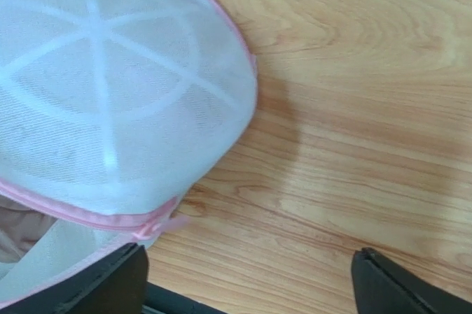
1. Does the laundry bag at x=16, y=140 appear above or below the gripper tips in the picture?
The laundry bag at x=16, y=140 appears above the gripper tips in the picture.
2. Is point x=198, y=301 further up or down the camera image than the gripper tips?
Point x=198, y=301 is further down in the camera image.
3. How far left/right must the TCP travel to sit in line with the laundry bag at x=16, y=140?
Estimate: 8.8 centimeters left.
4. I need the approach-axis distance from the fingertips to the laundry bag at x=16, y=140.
Roughly 4.6 centimeters ahead of the tips.
